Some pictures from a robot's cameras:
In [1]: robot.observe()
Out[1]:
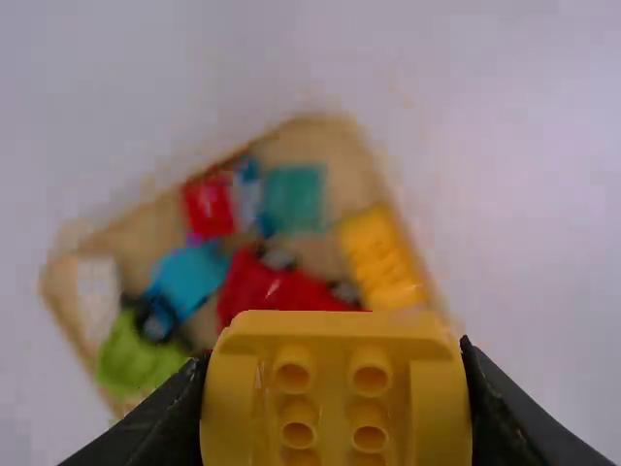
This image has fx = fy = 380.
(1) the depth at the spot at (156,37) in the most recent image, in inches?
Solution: 9.3 inches
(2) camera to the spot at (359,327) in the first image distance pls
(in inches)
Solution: 3.2 inches
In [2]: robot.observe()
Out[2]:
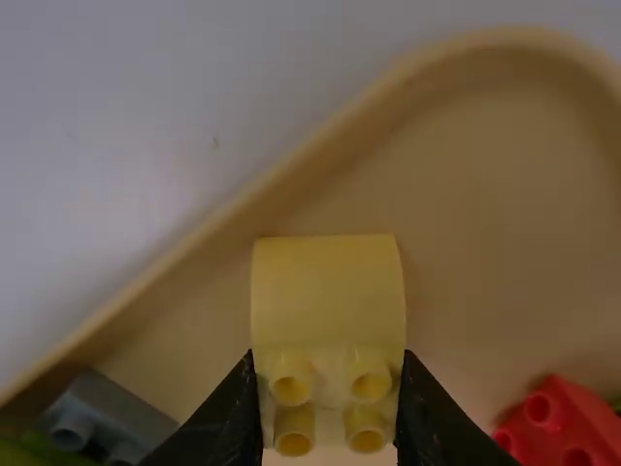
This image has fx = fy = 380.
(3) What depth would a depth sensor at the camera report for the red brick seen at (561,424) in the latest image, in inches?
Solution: 3.8 inches
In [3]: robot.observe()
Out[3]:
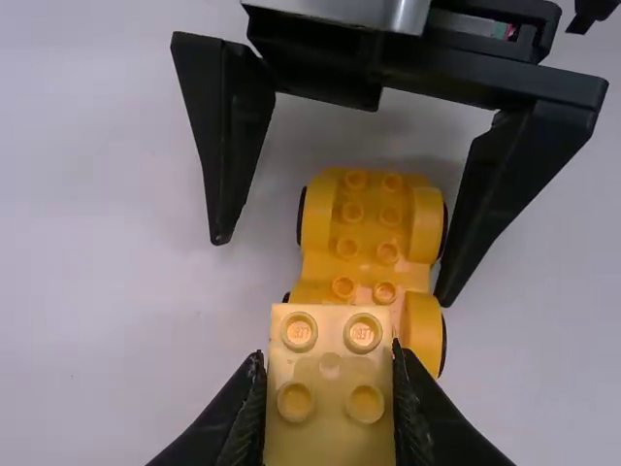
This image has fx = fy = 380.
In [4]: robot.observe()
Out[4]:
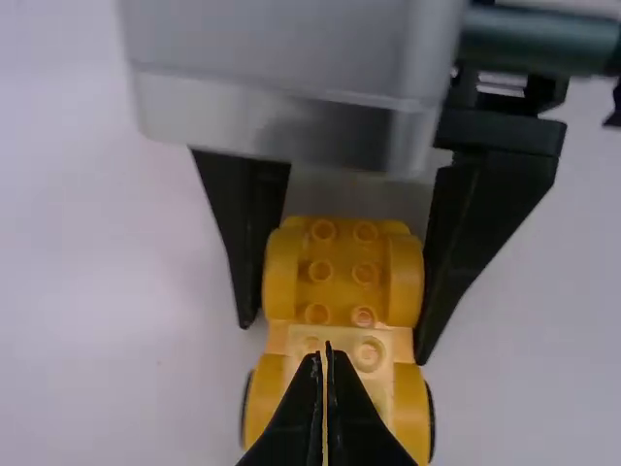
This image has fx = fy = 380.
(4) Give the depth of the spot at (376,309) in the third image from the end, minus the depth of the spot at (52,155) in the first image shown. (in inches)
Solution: -7.6 inches
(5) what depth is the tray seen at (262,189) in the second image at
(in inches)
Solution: 3.3 inches
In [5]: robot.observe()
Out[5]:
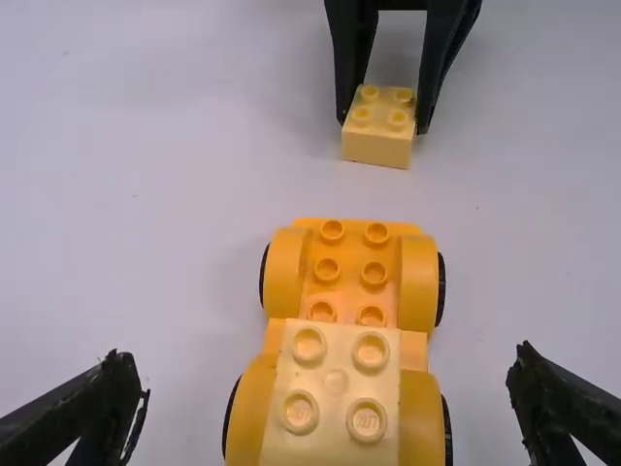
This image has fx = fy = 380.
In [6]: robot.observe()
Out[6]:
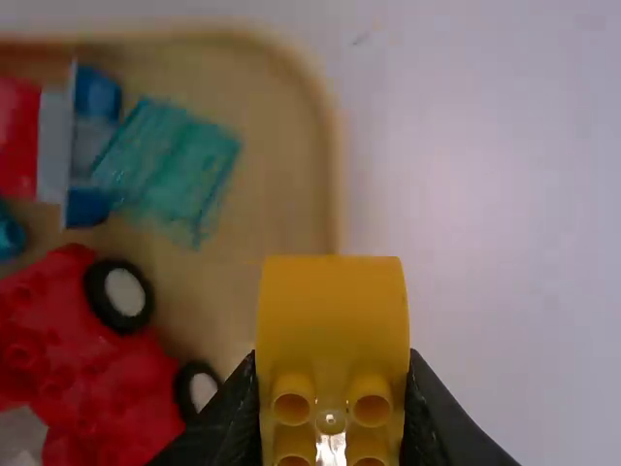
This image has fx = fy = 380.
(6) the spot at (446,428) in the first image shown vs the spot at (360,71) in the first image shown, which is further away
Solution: The spot at (360,71) in the first image shown
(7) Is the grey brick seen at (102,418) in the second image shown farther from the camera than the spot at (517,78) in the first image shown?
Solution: No
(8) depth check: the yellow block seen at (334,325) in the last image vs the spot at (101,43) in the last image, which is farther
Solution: The spot at (101,43) in the last image
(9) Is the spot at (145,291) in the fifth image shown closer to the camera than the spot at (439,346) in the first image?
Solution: No
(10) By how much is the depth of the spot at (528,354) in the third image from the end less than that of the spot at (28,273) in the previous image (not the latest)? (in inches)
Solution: 0.9 inches
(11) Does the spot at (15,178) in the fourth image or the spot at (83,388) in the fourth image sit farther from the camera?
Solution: The spot at (15,178) in the fourth image
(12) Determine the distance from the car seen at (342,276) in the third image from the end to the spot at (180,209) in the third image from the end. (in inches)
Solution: 3.4 inches
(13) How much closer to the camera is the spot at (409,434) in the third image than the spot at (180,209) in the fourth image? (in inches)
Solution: 3.8 inches
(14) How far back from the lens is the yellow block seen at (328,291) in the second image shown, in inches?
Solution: 3.2 inches
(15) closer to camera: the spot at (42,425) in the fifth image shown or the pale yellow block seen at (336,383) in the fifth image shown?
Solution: The spot at (42,425) in the fifth image shown
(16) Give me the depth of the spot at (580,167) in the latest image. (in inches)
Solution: 5.2 inches
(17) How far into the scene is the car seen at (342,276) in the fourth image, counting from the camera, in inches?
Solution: 5.0 inches
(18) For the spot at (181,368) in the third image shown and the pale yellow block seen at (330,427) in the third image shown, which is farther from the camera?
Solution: The spot at (181,368) in the third image shown
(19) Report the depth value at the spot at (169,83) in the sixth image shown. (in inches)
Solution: 5.0 inches
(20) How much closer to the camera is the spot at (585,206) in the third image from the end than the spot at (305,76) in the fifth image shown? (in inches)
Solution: 2.4 inches
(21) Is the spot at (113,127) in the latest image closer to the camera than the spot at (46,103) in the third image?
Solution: Yes
